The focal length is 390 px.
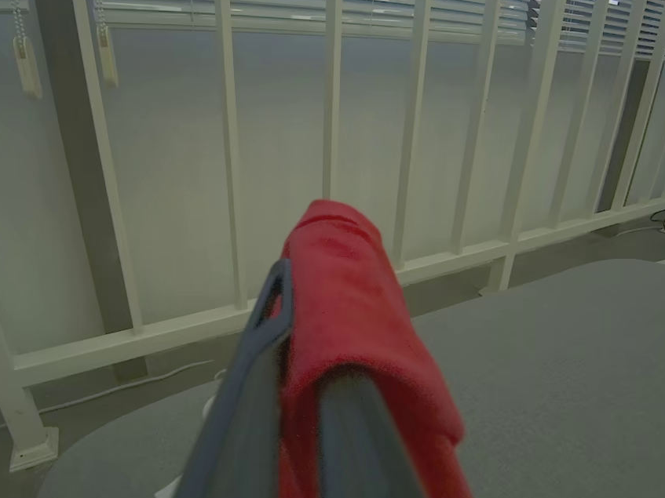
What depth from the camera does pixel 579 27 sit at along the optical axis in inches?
41.65

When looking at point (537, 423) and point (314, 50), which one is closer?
point (537, 423)

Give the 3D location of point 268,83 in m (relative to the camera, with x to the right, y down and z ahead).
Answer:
(-0.120, -0.321, 0.722)

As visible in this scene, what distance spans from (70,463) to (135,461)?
5.5 centimetres

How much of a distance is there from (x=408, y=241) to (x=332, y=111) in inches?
17.61

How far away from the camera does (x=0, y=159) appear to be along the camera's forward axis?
0.603m

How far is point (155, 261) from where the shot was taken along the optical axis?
798 mm

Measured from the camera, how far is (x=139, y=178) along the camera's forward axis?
71.1 cm

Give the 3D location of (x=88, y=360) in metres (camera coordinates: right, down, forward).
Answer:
(-0.425, 0.197, 0.626)

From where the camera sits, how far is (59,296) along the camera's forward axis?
74.6 cm

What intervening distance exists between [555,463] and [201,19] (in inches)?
28.73

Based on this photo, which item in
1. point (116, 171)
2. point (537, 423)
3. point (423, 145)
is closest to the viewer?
point (537, 423)

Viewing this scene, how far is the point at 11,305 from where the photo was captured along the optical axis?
69.9 centimetres

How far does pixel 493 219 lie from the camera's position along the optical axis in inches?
47.53

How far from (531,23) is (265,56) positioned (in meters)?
0.695

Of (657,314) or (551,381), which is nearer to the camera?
(551,381)

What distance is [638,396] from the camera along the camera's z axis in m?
0.368

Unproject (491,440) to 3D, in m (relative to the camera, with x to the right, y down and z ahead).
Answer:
(0.122, 0.147, 0.311)

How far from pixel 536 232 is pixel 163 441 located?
3.802 feet

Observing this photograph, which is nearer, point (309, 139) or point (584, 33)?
point (309, 139)

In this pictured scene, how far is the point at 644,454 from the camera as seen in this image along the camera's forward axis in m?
0.314

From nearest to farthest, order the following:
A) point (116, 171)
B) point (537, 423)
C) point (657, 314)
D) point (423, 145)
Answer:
point (537, 423) < point (657, 314) < point (116, 171) < point (423, 145)

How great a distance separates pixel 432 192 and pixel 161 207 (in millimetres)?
672
